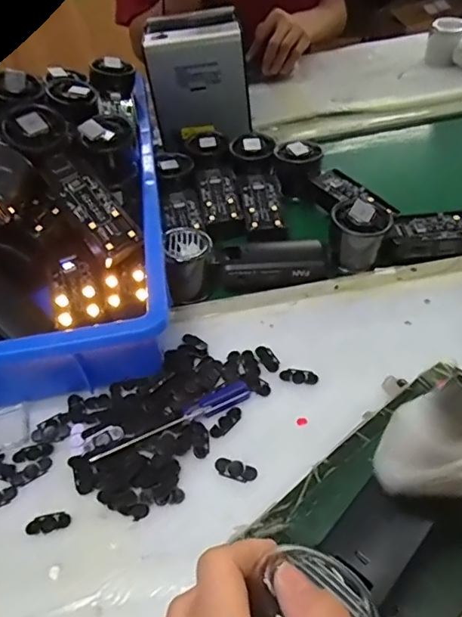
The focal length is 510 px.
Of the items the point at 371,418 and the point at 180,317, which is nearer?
the point at 371,418

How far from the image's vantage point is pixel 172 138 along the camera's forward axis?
0.713m

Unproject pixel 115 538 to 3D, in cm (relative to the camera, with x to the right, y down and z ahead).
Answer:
(-7.4, 14.7, 32.7)

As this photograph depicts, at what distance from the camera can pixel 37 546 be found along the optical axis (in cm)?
33.0

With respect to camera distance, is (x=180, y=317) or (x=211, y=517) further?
(x=180, y=317)

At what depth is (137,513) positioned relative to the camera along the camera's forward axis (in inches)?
13.26

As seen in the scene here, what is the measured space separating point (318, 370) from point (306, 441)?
0.210 ft

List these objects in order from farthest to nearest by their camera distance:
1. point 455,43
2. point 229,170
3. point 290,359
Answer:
point 455,43, point 229,170, point 290,359

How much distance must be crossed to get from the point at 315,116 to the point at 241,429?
1.833 feet

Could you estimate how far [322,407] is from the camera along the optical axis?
380 mm

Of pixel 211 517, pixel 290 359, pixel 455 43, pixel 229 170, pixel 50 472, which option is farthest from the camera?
pixel 455 43

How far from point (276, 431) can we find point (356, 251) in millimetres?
210

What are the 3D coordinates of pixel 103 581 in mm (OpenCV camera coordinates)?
(-77, 165, 309)

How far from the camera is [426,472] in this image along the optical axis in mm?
237

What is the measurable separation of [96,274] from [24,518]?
0.731ft

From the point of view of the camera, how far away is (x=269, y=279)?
496 mm

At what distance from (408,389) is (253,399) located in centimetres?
11.4

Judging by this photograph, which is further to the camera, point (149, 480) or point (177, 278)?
point (177, 278)

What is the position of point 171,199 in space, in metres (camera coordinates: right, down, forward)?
(-0.068, -0.124, 0.591)

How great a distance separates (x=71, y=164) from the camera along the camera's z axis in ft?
1.578

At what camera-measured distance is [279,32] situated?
84.7 centimetres

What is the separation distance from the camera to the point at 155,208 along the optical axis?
1.581ft

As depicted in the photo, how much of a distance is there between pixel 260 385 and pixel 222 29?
0.479 m
